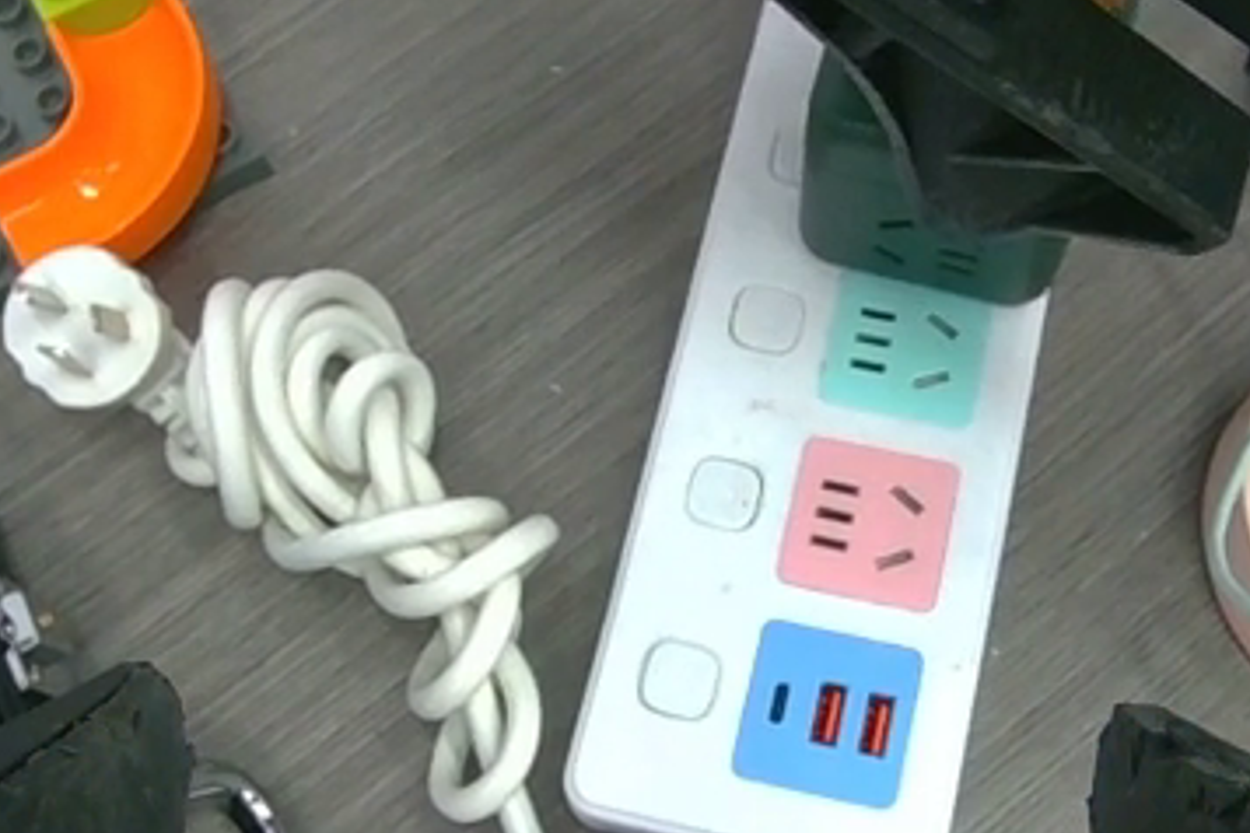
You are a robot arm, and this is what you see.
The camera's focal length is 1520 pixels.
If the robot exchanged the positions of the long white power strip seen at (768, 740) and the white plug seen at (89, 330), would the white plug appear on the right or left of the long white power strip? Answer: Right.
Put a dot at the midpoint of the white plug and the long white power strip: is the long white power strip to the dot's left or right? Answer: Right.
Scrolling through this picture from its upper end, which of the white plug or the long white power strip do you come across first? Answer: The white plug.
